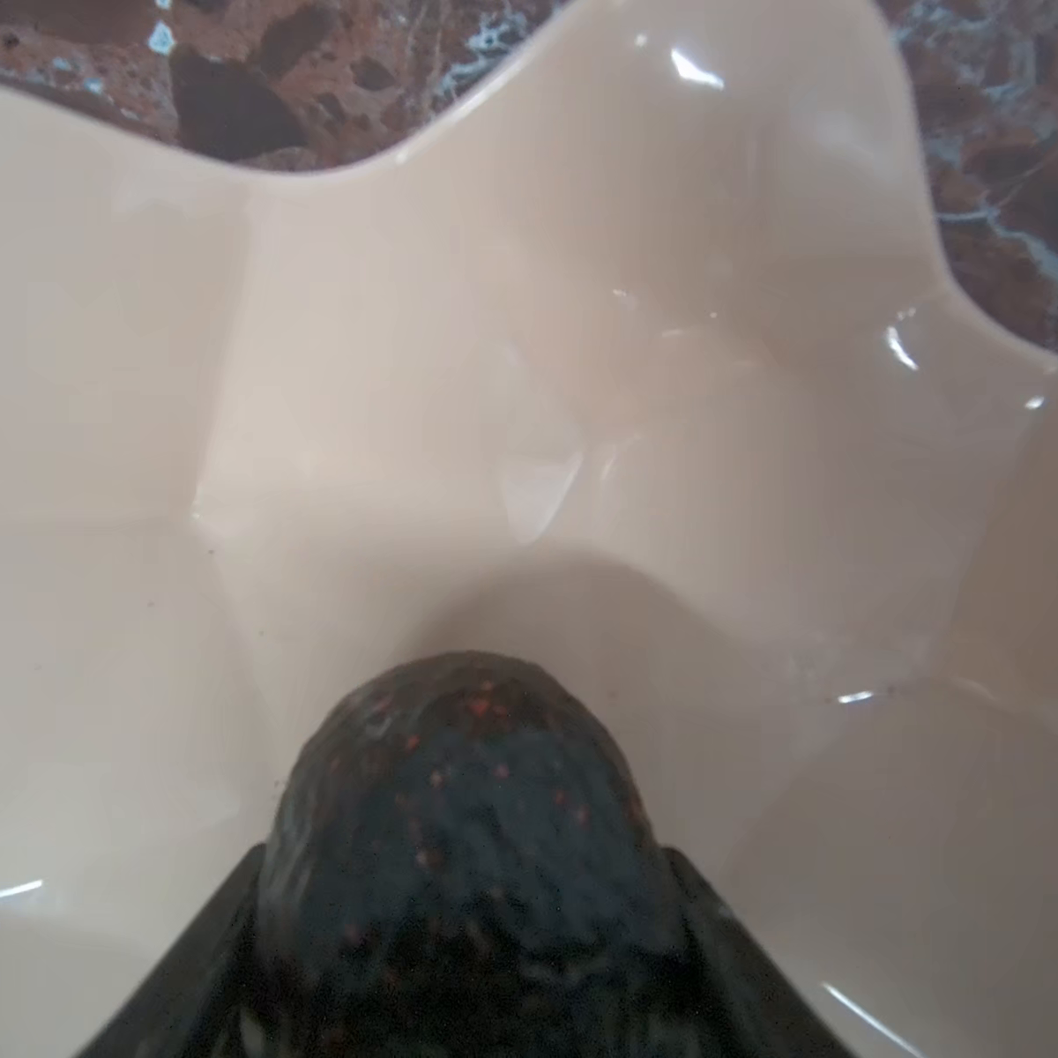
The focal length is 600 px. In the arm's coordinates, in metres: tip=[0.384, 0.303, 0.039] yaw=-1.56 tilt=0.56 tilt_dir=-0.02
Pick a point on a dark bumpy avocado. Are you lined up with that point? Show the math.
Dark bumpy avocado: at (466, 805)
Spot straight below the gripper: (450, 871)
Offset right in the picture ~ 0.001 m
Offset up in the picture ~ 0.019 m
Picture right, in the arm's axes = (cos(yaw), sin(yaw)) = (cos(-1.56), sin(-1.56)) = (0.011, -1.000)
Picture up, in the arm's axes = (-sin(yaw), cos(yaw)) = (1.000, 0.011)
Move = offset right * picture right + offset up * picture up = 0.001 * (0.011, -1.000) + 0.019 * (1.000, 0.011) = (0.019, -0.001) m
New position = tip + move = (0.384, 0.303) + (0.019, -0.001) = (0.403, 0.302) m
Distance to move = sqrt(0.019**2 + (-0.001)**2) = 0.019 m
Lined up (within 0.02 m)? 0.019 < 0.02, so yes
